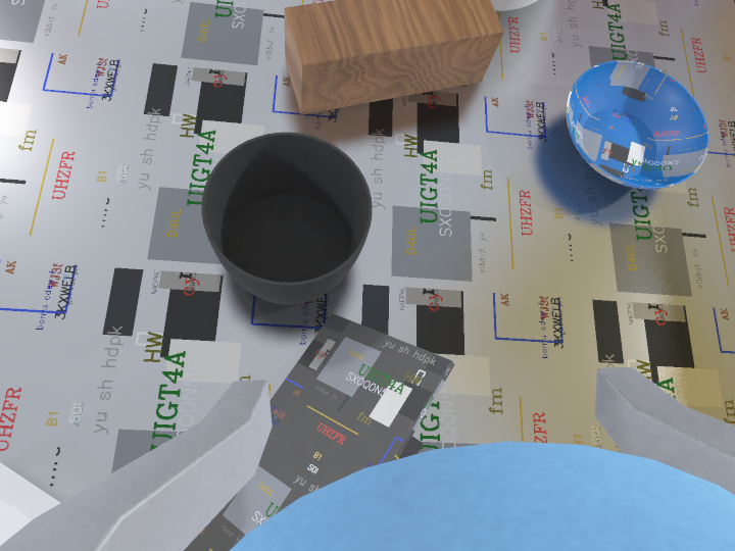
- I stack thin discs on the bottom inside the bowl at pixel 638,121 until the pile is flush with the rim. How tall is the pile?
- approximately 3 cm
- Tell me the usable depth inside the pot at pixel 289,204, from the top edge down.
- approximately 6 cm
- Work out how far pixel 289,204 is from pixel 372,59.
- approximately 12 cm
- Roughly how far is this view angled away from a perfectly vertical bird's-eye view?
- approximately 21 deg
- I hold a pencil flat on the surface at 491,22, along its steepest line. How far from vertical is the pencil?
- approximately 90 deg
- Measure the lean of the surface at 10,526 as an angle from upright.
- approximately 90 deg
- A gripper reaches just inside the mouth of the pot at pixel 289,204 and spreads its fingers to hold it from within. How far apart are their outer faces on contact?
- approximately 10 cm
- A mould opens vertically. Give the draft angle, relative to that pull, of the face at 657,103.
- approximately 44 deg
